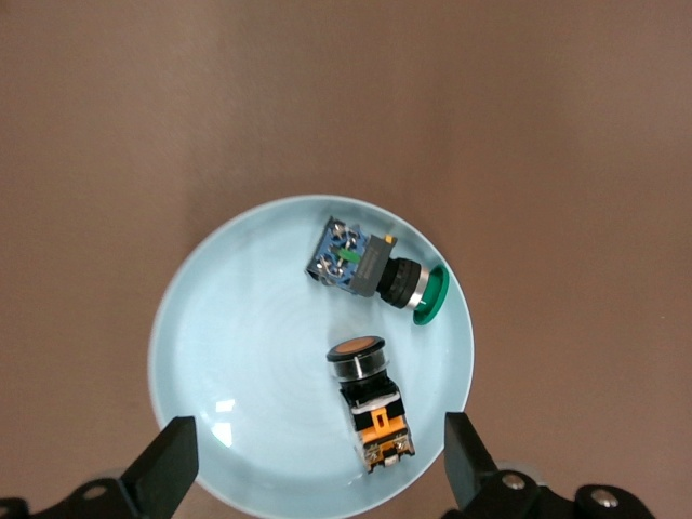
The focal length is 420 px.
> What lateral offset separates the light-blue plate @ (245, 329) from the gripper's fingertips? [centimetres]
Roughly 5 centimetres left.
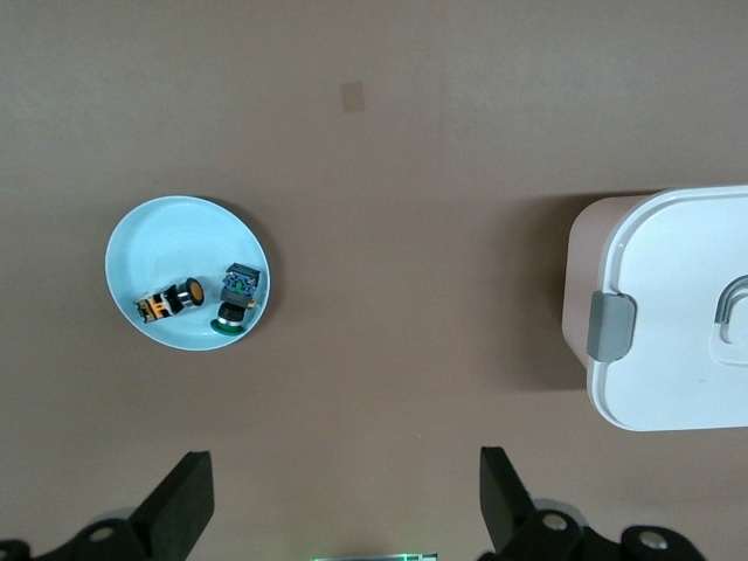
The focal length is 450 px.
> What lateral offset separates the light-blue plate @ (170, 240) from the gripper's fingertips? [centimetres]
Roughly 23 centimetres left.
